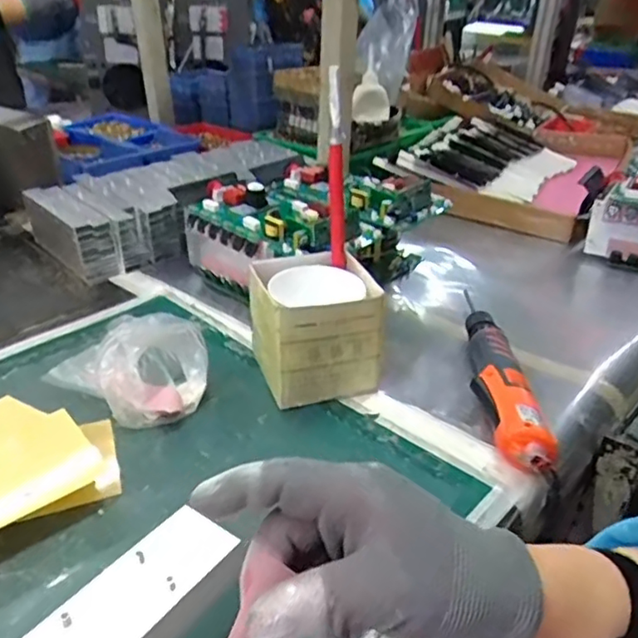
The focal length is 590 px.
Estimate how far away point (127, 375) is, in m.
0.515
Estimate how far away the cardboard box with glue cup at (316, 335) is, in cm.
60.2
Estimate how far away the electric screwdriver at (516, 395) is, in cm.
58.5
